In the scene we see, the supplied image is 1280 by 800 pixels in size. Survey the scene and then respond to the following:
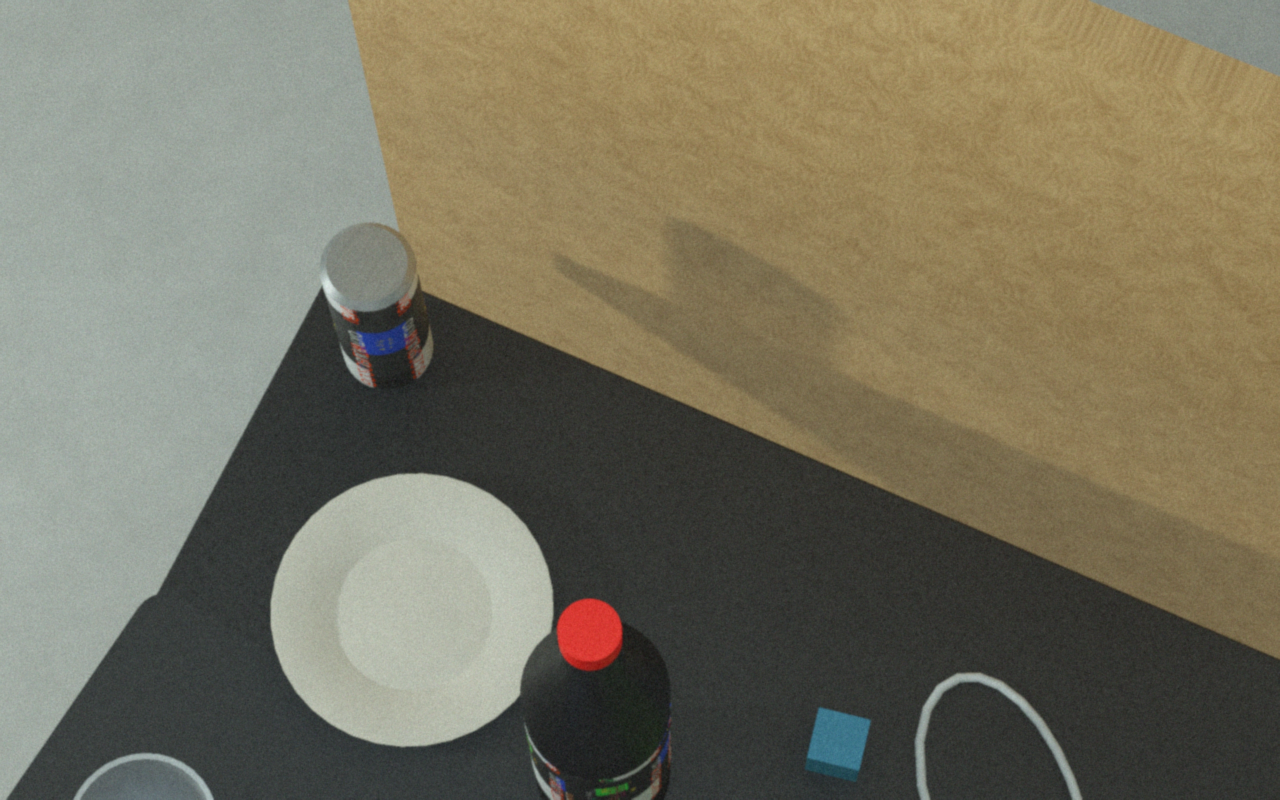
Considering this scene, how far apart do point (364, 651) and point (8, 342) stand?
92.7cm

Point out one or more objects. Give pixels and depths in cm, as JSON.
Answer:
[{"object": "bottle", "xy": [597, 709], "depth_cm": 141.7}, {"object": "can", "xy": [377, 305], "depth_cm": 159.3}]

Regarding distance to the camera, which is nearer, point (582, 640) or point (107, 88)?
point (582, 640)

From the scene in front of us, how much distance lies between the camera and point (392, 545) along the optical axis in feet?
5.510

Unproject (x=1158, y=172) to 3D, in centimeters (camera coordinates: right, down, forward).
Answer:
(24.2, -10.6, 135.9)

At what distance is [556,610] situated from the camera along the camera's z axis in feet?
5.478

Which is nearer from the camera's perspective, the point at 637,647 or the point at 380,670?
the point at 637,647

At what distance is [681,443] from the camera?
170.3 centimetres

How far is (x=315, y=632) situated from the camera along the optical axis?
5.434ft

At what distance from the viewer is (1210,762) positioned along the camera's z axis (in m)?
1.636

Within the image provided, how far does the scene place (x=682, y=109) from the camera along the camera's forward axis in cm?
153.1

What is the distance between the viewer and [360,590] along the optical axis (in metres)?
1.670

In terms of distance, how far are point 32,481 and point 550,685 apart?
1116 millimetres

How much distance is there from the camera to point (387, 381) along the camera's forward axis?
1699 mm

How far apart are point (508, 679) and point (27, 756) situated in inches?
33.15

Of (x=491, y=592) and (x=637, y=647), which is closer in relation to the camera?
(x=637, y=647)

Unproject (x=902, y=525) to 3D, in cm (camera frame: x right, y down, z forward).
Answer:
(15.2, 7.3, 168.5)

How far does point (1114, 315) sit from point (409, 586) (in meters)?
0.435
